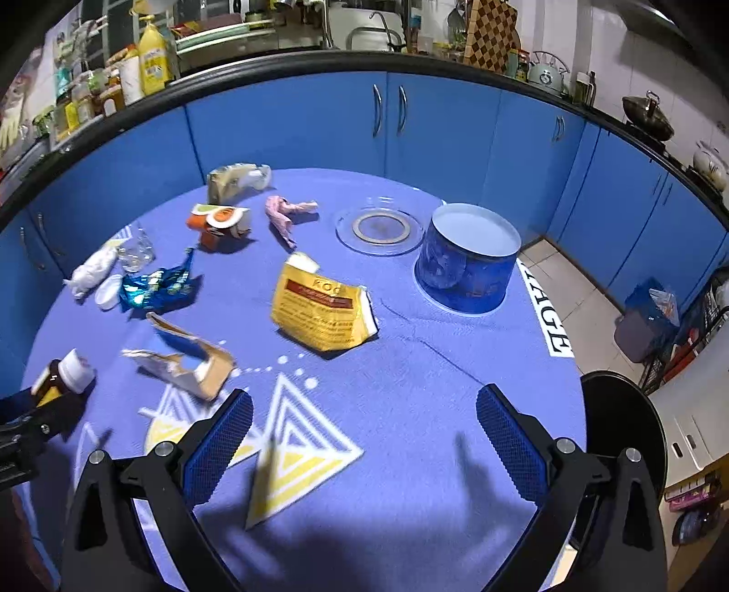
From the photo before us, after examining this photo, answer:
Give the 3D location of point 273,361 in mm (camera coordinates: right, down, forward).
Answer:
(-59, 34, 171)

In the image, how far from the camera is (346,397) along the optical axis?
0.514 ft

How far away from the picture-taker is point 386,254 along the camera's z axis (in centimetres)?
24.0

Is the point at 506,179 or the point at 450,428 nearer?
the point at 450,428

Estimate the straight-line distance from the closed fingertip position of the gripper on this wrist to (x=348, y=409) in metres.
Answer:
0.033

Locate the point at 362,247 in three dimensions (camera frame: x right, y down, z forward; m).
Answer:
(-0.002, -0.055, 0.247)

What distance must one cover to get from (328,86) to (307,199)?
0.270 metres

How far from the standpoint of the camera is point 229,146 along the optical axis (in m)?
0.375

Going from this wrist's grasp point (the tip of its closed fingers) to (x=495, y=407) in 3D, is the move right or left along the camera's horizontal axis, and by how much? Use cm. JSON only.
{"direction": "right", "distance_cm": 4.8}

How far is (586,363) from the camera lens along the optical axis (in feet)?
2.638

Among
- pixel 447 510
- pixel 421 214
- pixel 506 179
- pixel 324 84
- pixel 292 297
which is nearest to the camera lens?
pixel 447 510

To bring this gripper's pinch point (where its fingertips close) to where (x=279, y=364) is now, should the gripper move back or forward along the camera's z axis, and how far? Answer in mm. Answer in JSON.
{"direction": "forward", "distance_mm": 40}

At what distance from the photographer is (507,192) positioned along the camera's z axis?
2.711 feet

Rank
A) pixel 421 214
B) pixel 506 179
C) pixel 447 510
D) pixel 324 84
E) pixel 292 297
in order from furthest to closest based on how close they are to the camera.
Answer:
1. pixel 506 179
2. pixel 324 84
3. pixel 421 214
4. pixel 292 297
5. pixel 447 510

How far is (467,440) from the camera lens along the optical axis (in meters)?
0.139

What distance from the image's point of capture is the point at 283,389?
0.159 metres

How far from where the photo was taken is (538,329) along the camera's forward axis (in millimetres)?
189

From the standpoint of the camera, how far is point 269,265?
9.05 inches

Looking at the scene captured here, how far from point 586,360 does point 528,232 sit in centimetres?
64.1

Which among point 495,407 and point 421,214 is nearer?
point 495,407

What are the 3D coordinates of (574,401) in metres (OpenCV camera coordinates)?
(0.148, 0.065, 0.148)

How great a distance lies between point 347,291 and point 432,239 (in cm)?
7.1

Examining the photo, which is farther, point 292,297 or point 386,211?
point 386,211

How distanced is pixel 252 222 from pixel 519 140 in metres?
0.844

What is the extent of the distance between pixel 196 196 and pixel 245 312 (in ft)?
0.875

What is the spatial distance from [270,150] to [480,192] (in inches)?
25.17

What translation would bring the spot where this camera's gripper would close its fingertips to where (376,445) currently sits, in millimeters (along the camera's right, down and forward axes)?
(5, 37, 9)
